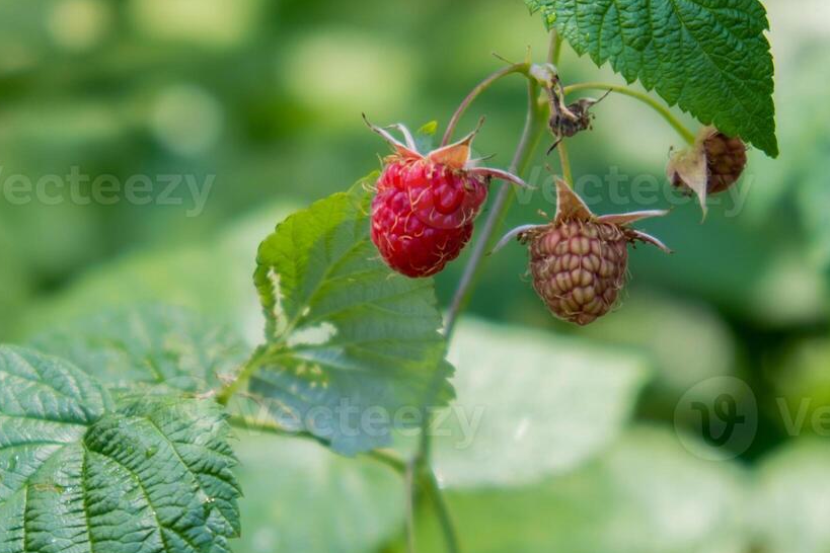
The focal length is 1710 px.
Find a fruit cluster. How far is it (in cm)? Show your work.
Location: (558, 245)
Endpoints: (371, 216), (738, 179)
Apparent size = √((738 - 371)² + (216 - 179)²) = 369 px
True size ≈ 5.2 cm
Depth = focal length × true size / apparent size = 1710 × 5.2 / 369 = 24.1 cm
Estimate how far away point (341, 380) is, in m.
0.270
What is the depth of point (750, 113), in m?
0.233
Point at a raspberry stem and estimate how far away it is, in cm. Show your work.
Location: (501, 194)
Endpoints: (444, 343), (560, 36)
Apparent size = √((560 - 444)² + (343 - 36)²) = 328 px
True size ≈ 5.0 cm
Depth = focal length × true size / apparent size = 1710 × 5.0 / 328 = 26.1 cm
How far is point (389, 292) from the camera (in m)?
0.264
